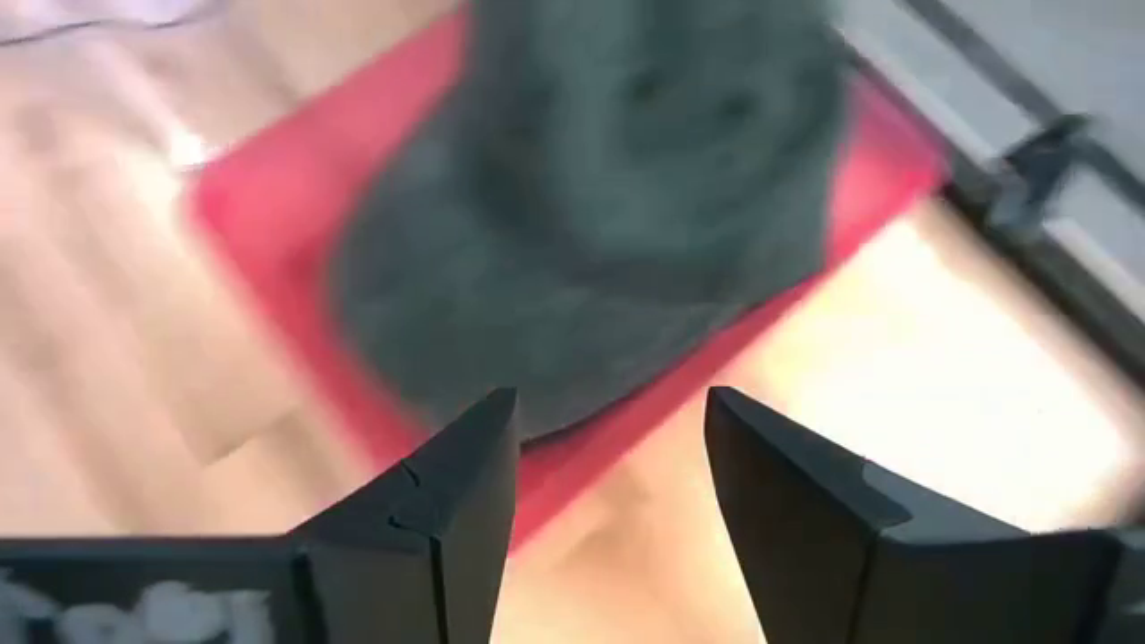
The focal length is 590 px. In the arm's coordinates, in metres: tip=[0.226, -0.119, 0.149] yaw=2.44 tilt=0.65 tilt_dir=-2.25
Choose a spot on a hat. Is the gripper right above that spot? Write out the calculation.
Hat: at (591, 213)
Going straight down, the gripper lands at: (601, 465)
Error right in the image ≈ -0.005 m
Error up in the image ≈ 0.082 m
Image right, in the arm's axes = (cos(yaw), sin(yaw)) = (cos(2.44), sin(2.44)) = (-0.764, 0.645)
Image up, in the arm's axes = (-sin(yaw), cos(yaw)) = (-0.645, -0.764)
Move = error right * image right + error up * image up = -0.005 * (-0.764, 0.645) + 0.082 * (-0.645, -0.764) = (-0.049, -0.066) m
Goal = tip + move = (0.226, -0.119) + (-0.049, -0.066) = (0.177, -0.185) m
Length of the move = sqrt((-0.049)^2 + (-0.066)^2) = 0.082 m
Lined up (within 0.02 m)? 0.082 >= 0.02, so no
